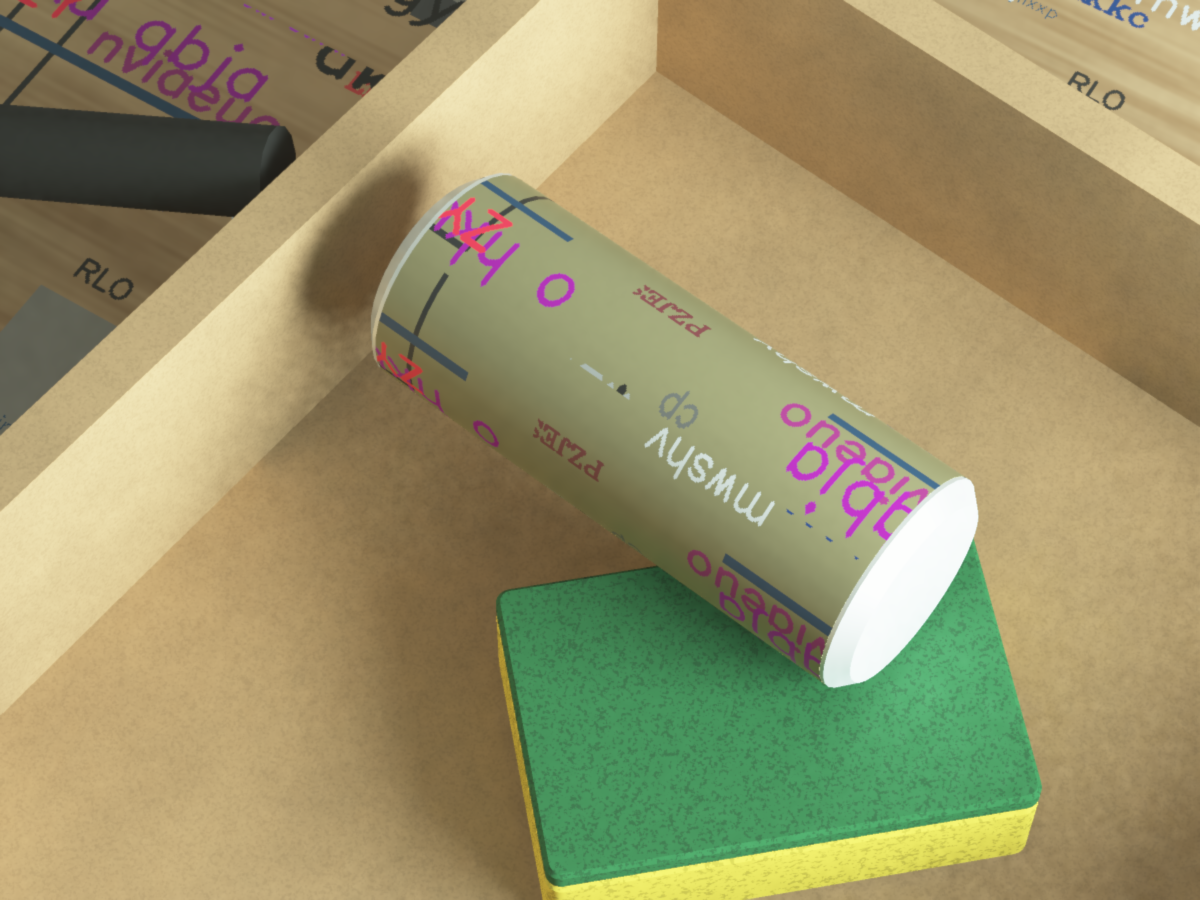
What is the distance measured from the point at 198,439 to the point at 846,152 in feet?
0.583

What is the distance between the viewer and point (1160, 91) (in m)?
0.807

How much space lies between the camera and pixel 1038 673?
71.9cm

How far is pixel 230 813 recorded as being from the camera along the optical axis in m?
0.701

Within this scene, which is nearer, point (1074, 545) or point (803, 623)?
point (803, 623)

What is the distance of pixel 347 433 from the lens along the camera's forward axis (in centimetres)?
75.1

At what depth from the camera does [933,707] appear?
67.9cm

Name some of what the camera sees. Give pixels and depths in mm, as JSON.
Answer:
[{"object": "can", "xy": [673, 427], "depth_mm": 657}]

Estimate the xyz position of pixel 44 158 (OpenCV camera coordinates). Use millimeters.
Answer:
(-127, -67, 718)

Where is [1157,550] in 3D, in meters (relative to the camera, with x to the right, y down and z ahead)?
(0.131, 0.024, 0.735)

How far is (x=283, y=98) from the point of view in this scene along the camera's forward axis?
0.805 m

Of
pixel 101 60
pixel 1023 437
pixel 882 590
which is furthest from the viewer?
pixel 101 60

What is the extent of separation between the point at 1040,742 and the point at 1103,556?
0.051 m

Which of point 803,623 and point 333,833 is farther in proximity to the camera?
point 333,833

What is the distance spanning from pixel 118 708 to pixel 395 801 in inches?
2.67

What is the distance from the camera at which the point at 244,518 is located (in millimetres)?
739

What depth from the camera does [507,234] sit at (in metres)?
0.680

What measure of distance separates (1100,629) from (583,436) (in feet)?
0.459
